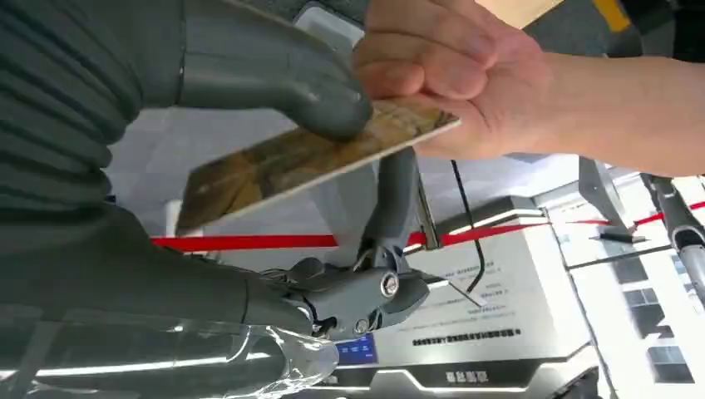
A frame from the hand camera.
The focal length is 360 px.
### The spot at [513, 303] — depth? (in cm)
487.0 cm from the camera.

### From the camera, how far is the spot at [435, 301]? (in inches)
Around 225.1 in.

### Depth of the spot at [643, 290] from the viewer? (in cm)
It's 486.4 cm away.

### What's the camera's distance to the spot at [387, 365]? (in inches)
Around 244.4 in.

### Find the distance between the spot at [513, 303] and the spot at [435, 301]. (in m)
The distance is about 1.233 m.

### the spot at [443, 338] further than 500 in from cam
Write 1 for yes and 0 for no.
0

